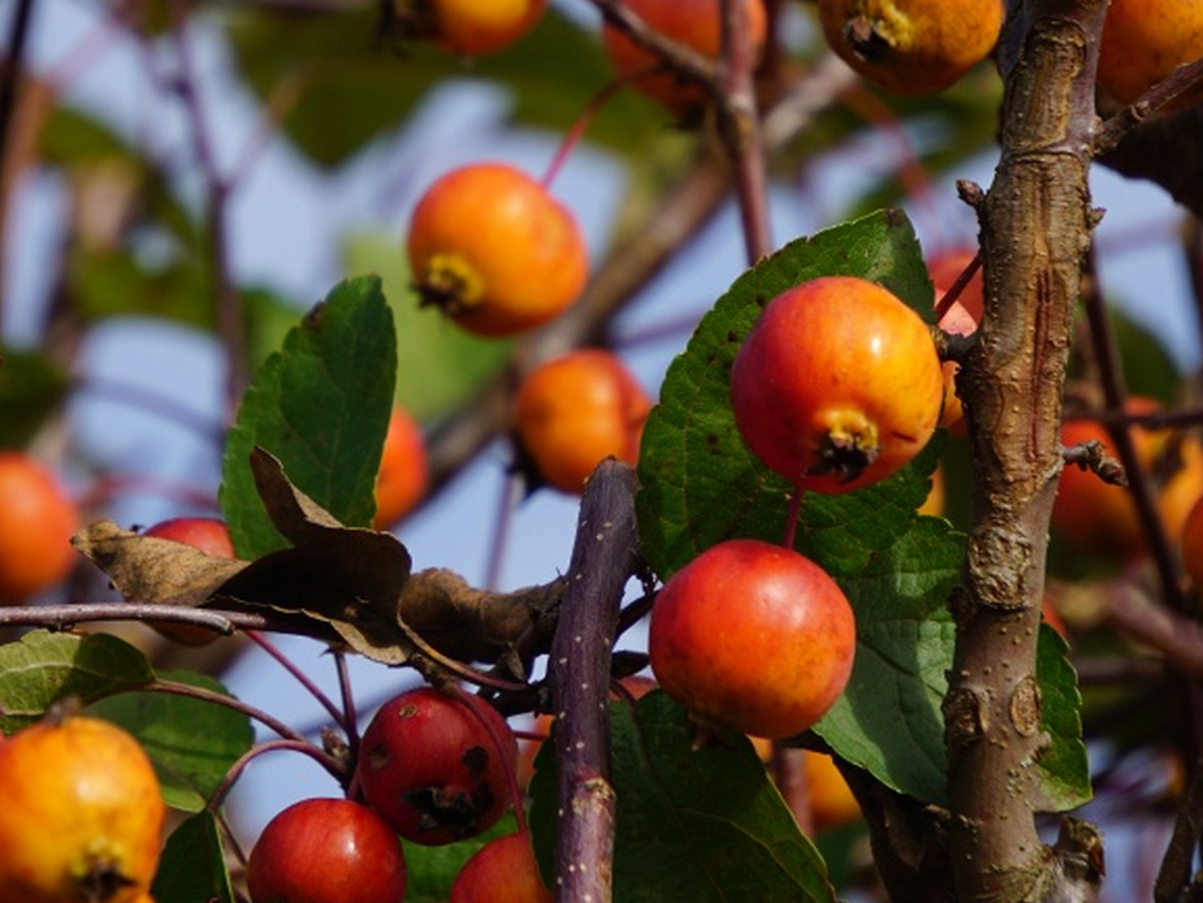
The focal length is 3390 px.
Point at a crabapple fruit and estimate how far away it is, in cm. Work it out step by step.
Position in the image: (836, 383)
Endpoints: (752, 453), (918, 312)
Apparent size = sqrt((918 - 752)^2 + (453 - 312)^2) = 218 px
True size: about 2.0 cm
Depth = focal length * true size / apparent size = 3390 * 2.0 / 218 = 31.1 cm
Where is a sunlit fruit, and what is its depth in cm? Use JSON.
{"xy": [60, 822], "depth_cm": 29.8}
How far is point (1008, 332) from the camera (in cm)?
31.4
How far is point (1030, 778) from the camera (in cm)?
31.8
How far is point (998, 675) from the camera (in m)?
0.32
